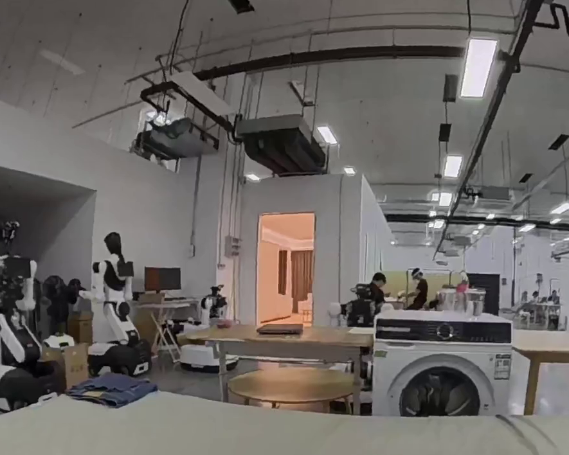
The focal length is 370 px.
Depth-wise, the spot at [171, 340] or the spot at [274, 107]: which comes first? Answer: spot at [171, 340]
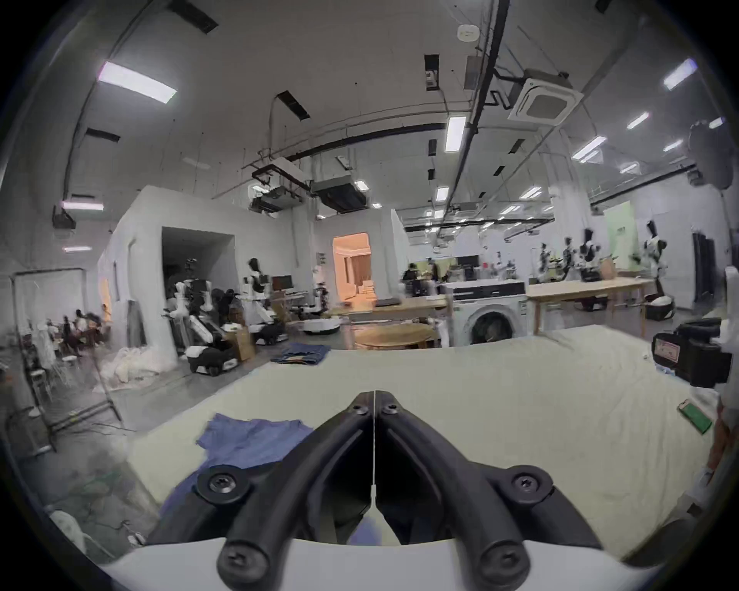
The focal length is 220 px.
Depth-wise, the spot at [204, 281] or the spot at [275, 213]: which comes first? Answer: spot at [204, 281]
